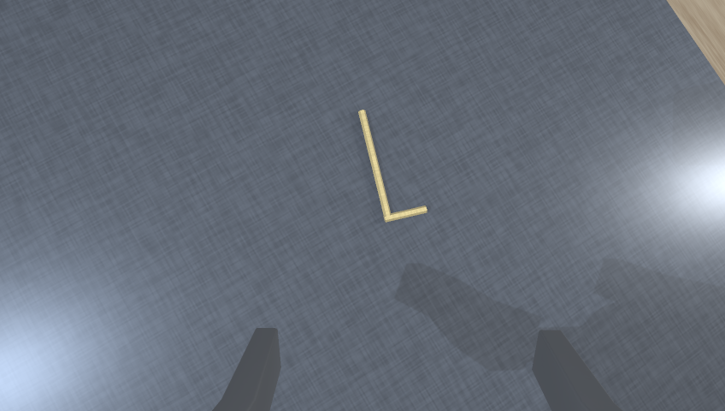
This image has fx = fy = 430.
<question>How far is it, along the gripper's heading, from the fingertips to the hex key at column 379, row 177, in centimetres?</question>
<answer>Looks like 9.8 centimetres.</answer>
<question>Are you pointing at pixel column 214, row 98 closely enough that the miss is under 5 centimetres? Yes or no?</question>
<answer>No</answer>
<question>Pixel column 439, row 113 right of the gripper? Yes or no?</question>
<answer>Yes</answer>
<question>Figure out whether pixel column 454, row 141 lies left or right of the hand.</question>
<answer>Pretty sure it's right.</answer>
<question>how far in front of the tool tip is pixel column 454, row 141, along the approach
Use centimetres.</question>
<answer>It's 11.5 centimetres.</answer>
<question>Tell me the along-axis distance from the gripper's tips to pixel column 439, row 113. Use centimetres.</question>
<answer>12.2 centimetres along the approach axis.</answer>
